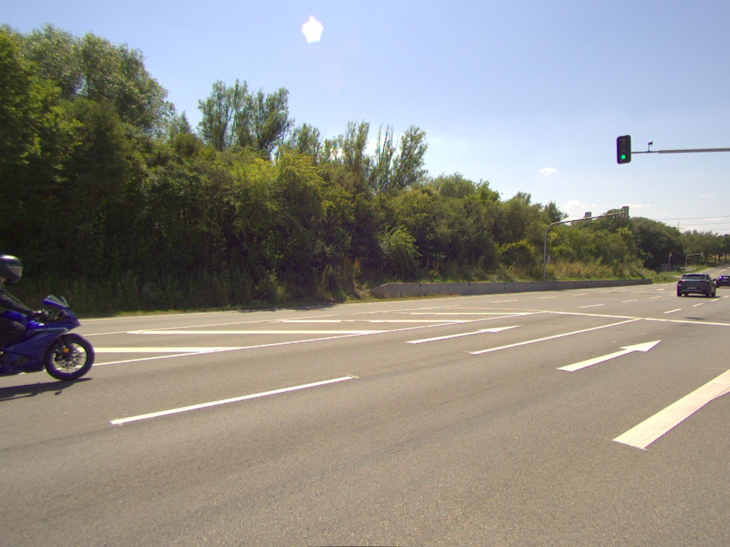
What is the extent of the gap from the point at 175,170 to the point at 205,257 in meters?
3.81

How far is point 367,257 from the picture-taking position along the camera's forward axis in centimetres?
2762

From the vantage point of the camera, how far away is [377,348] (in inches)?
333

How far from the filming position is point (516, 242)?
41235mm

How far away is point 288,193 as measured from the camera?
21.8 m

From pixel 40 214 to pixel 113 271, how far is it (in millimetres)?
3105

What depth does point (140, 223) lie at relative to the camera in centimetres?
1905

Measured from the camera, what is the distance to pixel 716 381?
243 inches

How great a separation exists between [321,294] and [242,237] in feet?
15.8

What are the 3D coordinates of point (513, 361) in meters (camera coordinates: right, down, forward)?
(2.49, 1.41, 7.52)

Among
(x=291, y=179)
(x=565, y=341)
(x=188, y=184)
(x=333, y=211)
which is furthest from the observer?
(x=333, y=211)

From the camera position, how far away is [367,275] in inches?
1069

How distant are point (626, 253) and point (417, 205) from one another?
57372mm

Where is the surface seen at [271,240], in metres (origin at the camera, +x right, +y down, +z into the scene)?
(-4.91, -1.66, 23.62)

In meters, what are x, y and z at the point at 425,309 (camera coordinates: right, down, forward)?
(2.25, 1.27, 16.62)

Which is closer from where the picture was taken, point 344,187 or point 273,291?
point 273,291

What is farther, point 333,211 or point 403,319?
point 333,211

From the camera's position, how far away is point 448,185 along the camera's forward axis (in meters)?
56.8

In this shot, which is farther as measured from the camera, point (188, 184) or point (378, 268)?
point (378, 268)

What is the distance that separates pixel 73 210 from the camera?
16310 mm

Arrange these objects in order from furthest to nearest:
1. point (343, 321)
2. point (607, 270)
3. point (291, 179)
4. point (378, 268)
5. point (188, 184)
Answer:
point (607, 270), point (378, 268), point (291, 179), point (188, 184), point (343, 321)

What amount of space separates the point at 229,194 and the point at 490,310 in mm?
12420

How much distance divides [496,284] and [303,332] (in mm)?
26440
